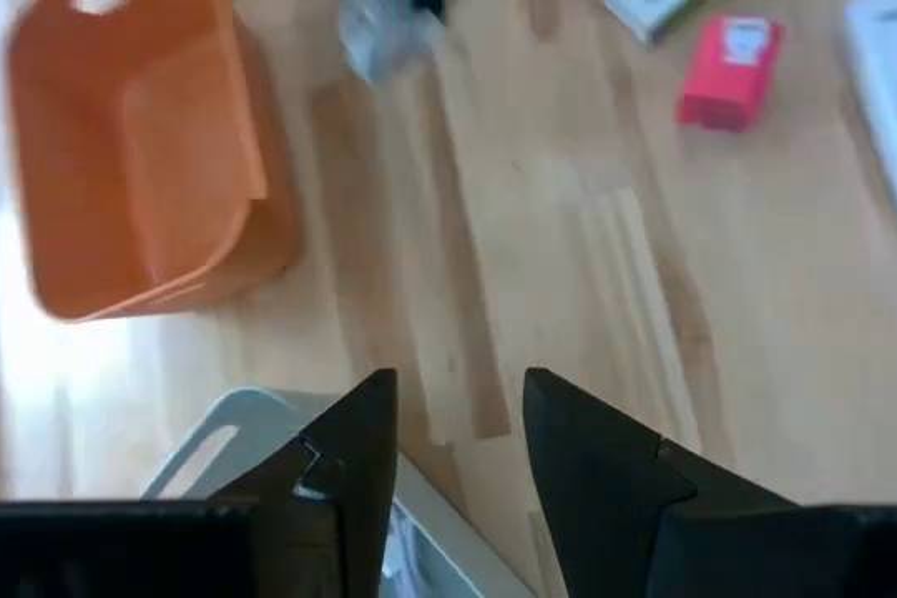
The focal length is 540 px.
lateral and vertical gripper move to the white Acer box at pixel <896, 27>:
Right: 196 mm, up: 89 mm
